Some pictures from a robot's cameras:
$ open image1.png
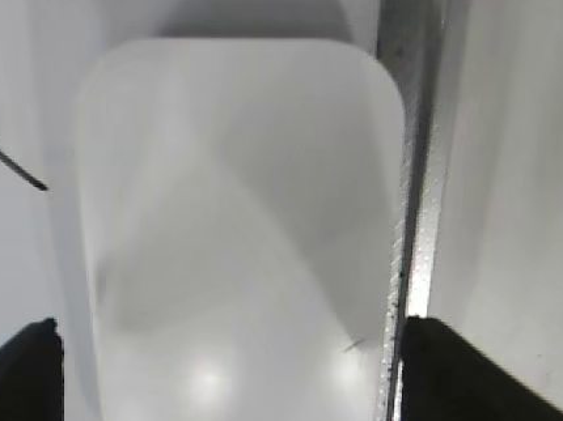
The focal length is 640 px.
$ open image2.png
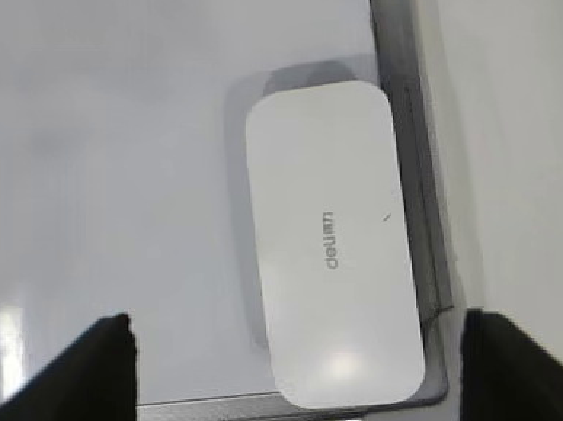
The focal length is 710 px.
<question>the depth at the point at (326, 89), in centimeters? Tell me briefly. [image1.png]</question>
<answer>Roughly 12.1 centimetres from the viewpoint.</answer>
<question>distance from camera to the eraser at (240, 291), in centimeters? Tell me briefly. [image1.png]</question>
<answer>13.8 centimetres, roughly.</answer>
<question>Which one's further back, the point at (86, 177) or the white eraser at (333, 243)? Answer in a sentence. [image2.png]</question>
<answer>It would be the point at (86, 177).</answer>
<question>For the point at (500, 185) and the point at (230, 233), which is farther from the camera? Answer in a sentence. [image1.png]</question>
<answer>The point at (500, 185) is farther.</answer>
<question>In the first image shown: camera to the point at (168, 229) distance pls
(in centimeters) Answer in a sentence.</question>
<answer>It's roughly 13.3 centimetres from the lens.</answer>
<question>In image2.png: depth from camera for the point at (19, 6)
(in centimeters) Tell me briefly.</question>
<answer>Maybe 35.7 centimetres.</answer>
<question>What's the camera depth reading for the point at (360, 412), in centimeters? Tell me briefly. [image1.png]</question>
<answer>Maybe 15.1 centimetres.</answer>
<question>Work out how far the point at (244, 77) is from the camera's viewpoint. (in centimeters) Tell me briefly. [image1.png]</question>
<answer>Approximately 12.0 centimetres.</answer>
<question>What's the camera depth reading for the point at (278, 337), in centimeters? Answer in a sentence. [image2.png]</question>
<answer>The point at (278, 337) sits about 28.6 centimetres away.</answer>
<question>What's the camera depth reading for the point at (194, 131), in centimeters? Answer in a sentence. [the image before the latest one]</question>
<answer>I'd estimate 12.4 centimetres.</answer>
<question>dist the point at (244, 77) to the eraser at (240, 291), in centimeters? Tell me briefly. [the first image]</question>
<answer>Around 4.6 centimetres.</answer>
